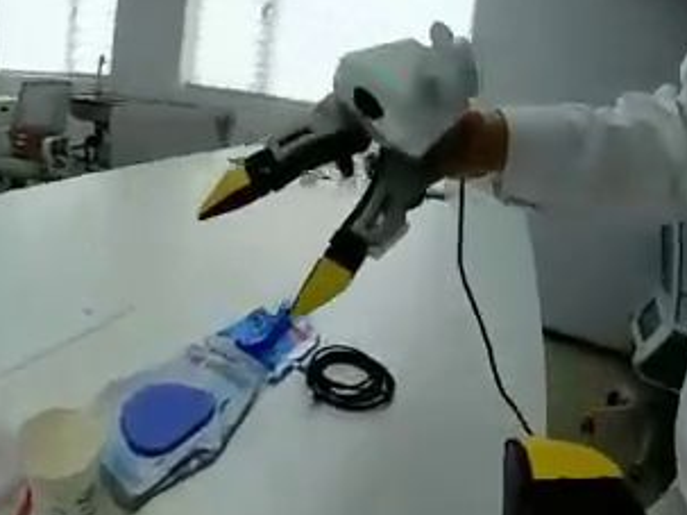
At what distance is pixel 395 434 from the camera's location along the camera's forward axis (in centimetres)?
49.5

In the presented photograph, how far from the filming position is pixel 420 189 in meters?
0.31

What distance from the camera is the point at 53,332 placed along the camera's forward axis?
0.51 metres

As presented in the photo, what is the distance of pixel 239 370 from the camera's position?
50.9 cm

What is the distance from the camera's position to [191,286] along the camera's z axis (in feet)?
2.32

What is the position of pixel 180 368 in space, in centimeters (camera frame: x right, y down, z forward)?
(-17.6, 12.4, 49.4)

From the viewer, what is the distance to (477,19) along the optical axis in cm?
217.0

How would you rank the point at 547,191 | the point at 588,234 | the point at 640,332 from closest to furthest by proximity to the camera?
the point at 547,191 → the point at 640,332 → the point at 588,234

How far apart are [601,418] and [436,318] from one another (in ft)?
5.34

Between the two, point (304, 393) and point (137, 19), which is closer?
point (304, 393)

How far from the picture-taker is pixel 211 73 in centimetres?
276.6

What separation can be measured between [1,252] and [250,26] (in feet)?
7.83

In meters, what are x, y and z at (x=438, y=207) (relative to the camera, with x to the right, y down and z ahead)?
(0.308, -0.155, 1.504)

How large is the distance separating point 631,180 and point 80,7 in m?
3.90

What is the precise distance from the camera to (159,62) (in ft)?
9.18

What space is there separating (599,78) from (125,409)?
2.47m

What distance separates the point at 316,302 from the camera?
309 mm

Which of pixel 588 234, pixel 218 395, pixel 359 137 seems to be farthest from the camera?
pixel 588 234

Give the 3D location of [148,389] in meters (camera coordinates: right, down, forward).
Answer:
(-0.197, 0.139, 0.452)

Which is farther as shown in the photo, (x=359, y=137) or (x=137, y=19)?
(x=137, y=19)

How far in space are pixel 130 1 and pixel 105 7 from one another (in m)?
0.31

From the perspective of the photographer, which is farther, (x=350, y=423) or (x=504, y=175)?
(x=350, y=423)

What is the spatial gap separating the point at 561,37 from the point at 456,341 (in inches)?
80.45
